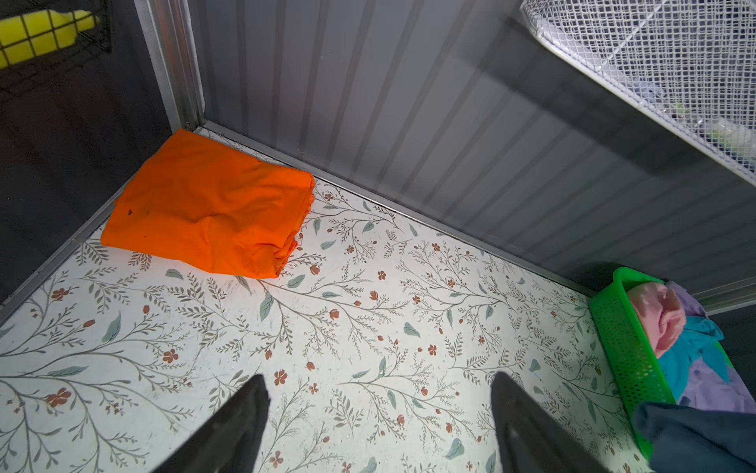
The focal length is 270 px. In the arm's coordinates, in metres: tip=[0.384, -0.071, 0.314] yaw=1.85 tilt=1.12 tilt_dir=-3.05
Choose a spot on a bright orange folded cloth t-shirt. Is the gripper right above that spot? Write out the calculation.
Bright orange folded cloth t-shirt: pixel (213, 213)
Spot straight below the gripper: (289, 425)
Error right in the image ≈ -0.153 m
Error up in the image ≈ 0.237 m
Image right, in the arm's axes = (cos(yaw), sin(yaw)) = (cos(1.85), sin(1.85)) = (-0.276, 0.961)
Image up, in the arm's axes = (-sin(yaw), cos(yaw)) = (-0.961, -0.276)
Move = error right × image right + error up × image up = -0.153 × (-0.276, 0.961) + 0.237 × (-0.961, -0.276) = (-0.186, -0.212) m
Target = tip + move = (0.384, -0.071) + (-0.186, -0.212) = (0.198, -0.283) m
Distance to move = √((-0.186)² + (-0.212)²) = 0.282 m
Lined up (within 0.02 m)? 0.282 ≥ 0.02, so no
